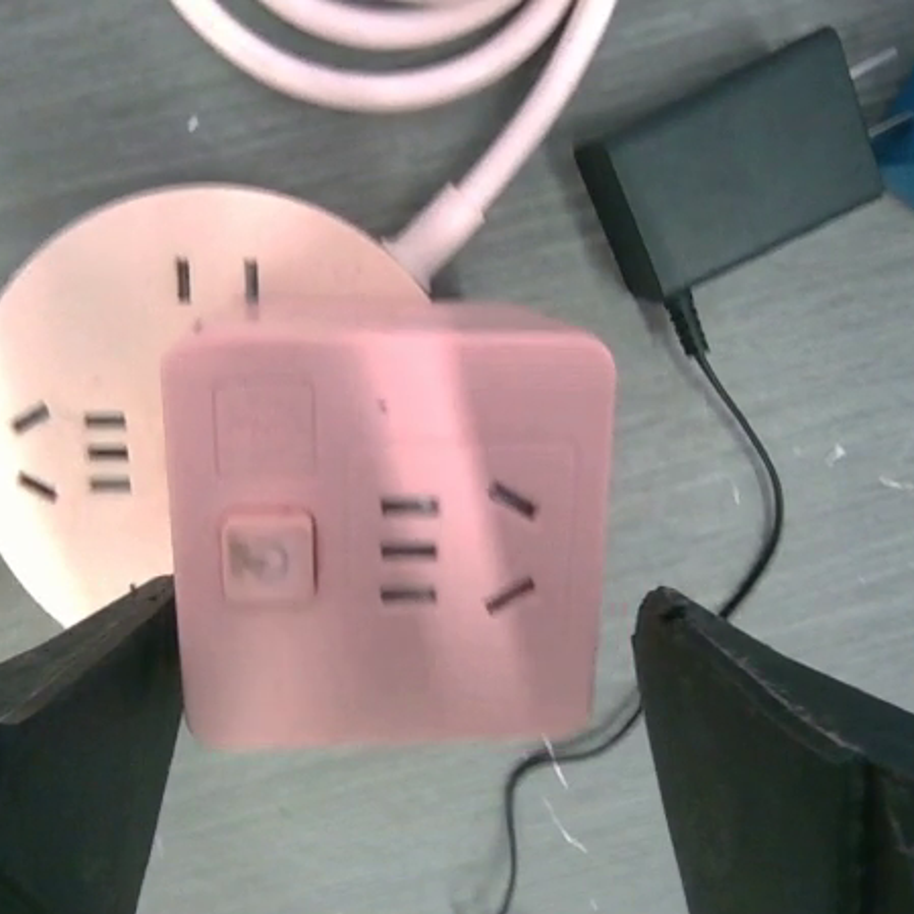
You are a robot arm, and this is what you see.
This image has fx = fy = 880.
Question: Swiping on a touchscreen showing this image from the round pink socket disc straight over to the pink square plastic plug block near (391, 520), would the swipe go right or left?
Answer: Right.

Question: Would shifting the pink square plastic plug block near (391, 520) a little to the right in the picture bring it closer to the round pink socket disc there?
Answer: No.

